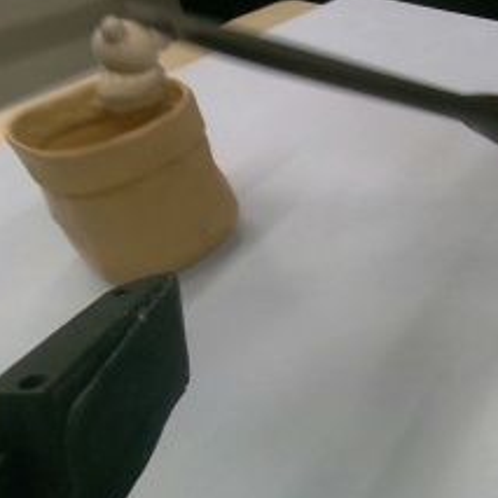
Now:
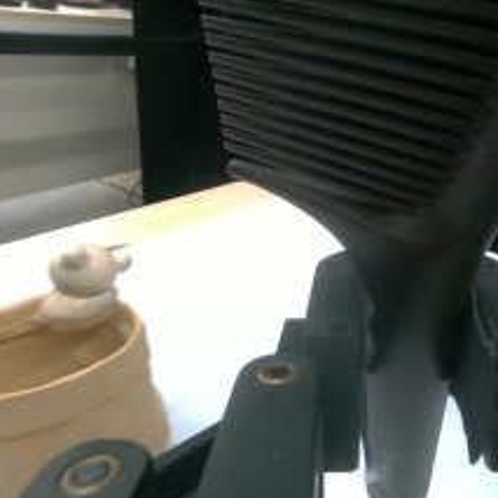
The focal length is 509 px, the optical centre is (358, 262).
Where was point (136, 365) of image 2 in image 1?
[191, 132]
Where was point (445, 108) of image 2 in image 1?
moved
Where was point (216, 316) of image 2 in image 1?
[271, 118]
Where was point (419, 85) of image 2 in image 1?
moved
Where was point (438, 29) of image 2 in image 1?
moved
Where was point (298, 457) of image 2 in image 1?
on the gripper
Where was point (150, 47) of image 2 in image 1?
out of view
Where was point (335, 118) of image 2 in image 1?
moved
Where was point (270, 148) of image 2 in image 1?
out of view
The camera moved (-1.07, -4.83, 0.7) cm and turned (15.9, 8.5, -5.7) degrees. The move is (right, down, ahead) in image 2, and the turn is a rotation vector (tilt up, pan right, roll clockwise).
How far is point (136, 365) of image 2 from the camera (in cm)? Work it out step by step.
Match in image 1: (191, 132)
Lens distortion: small
Without the rotation = (191, 132) rotated by (-15.9, -8.5, 5.7) degrees = (118, 253)
Shift in y = 253 - 365 = -112 px
Pixels from centre = 253 - 262 = -9 px
Depth = (focal length · move down - pixels from centre · move ahead) / shift = (509 · (-4.83) - (-9) · 0.7) / (-112) = (-2458.47 - (-6.3)) / (-112) = -2452.17 / (-112) = 21.9 cm
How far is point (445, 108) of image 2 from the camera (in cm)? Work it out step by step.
Match in image 1: it moved, so can't triangulate
Estimated depth ≈ 6.7 cm
